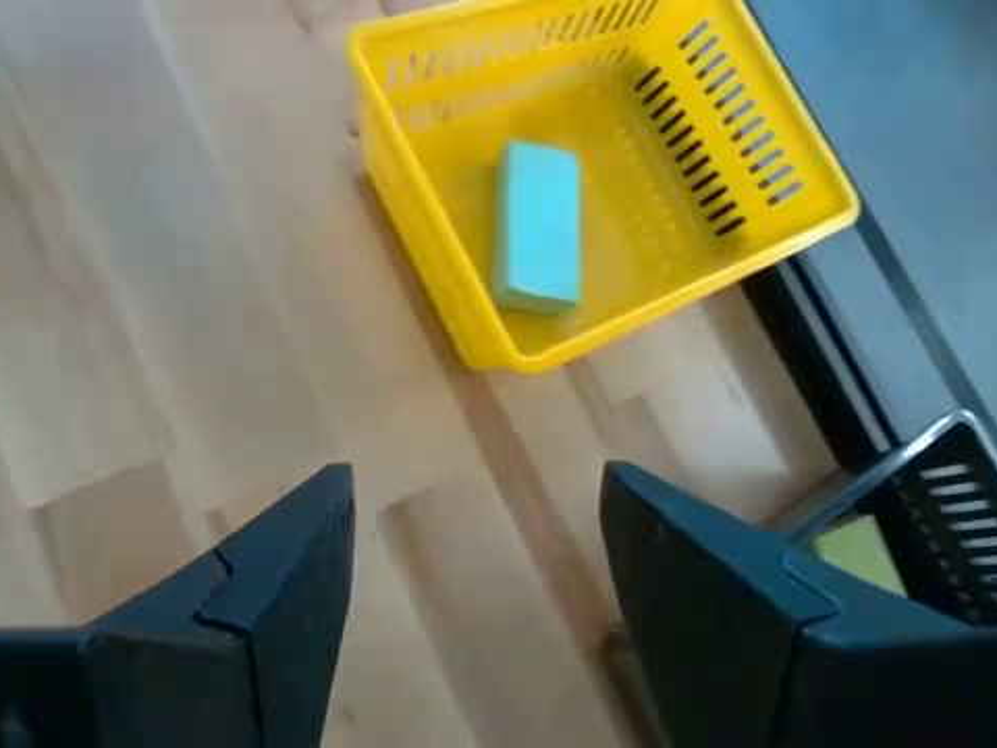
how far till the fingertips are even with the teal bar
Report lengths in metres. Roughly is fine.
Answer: roughly 0.15 meters
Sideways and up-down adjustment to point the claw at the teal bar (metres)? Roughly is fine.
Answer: right by 0.03 meters; up by 0.02 meters
